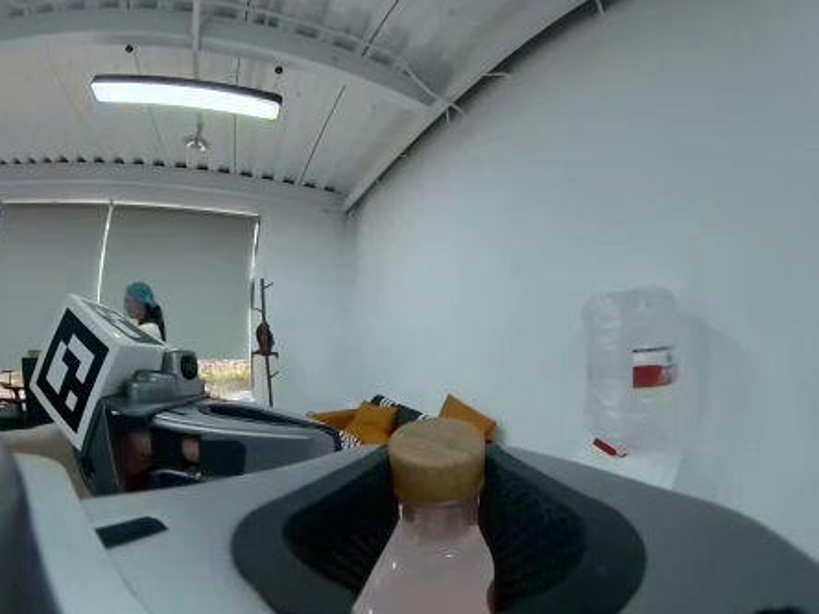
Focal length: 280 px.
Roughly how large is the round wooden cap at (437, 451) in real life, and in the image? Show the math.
Actual size ≈ 2.5 cm
Edge pixels: (434, 419), (443, 504)
Size in the image = √((443 - 434)² + (504 - 419)²) = 85 px
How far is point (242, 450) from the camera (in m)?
0.115
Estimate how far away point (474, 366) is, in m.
1.504
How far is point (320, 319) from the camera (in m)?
3.003
